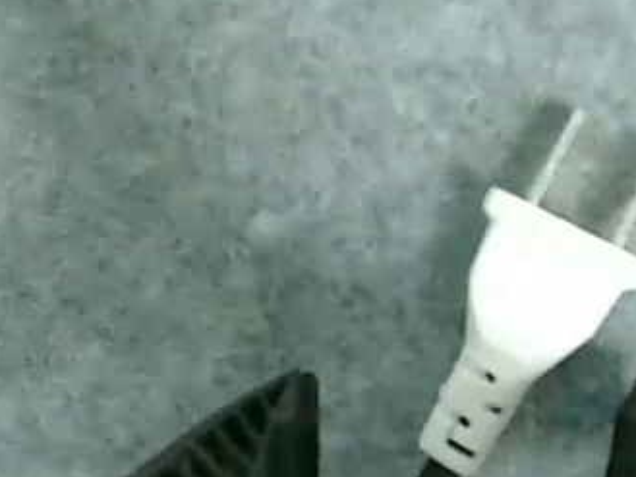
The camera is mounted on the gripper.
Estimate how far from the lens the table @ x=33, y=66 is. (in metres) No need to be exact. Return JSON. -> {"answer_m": 0.16}
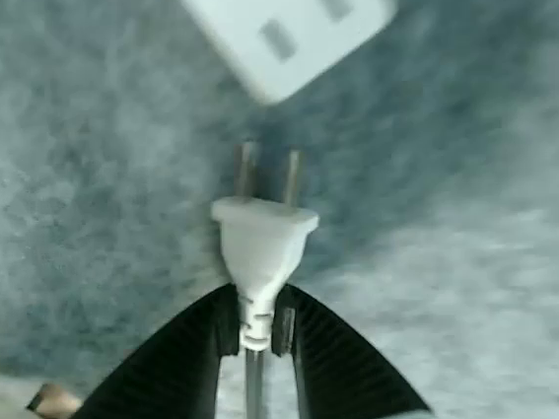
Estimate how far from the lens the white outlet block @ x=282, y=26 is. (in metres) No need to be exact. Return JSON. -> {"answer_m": 0.09}
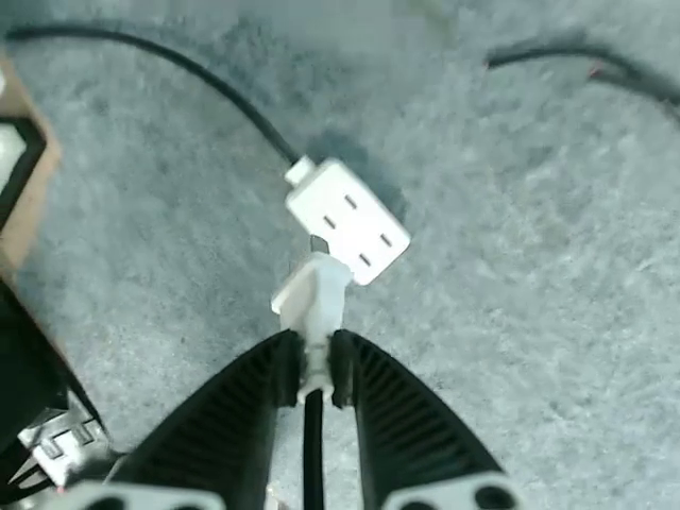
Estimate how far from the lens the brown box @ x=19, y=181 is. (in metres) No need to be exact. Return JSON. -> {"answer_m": 0.20}
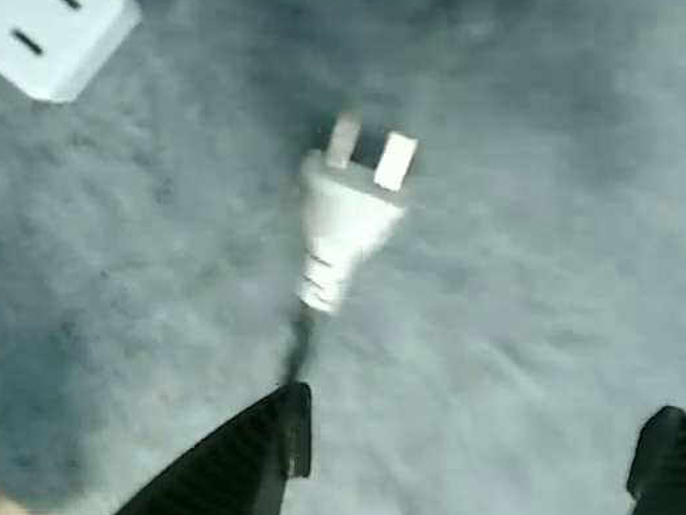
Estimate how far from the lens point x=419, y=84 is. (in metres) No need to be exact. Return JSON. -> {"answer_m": 0.15}
